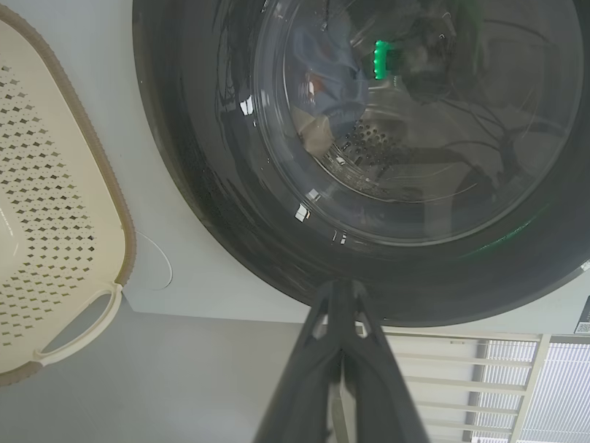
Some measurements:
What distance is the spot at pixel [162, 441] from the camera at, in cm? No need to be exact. 64 centimetres
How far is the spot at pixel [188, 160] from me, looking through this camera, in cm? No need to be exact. 35 centimetres
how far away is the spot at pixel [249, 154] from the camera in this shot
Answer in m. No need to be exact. 0.35 metres
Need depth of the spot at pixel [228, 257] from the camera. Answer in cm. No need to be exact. 45 centimetres
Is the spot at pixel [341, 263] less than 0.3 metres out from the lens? No
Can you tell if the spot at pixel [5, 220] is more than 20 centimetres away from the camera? Yes
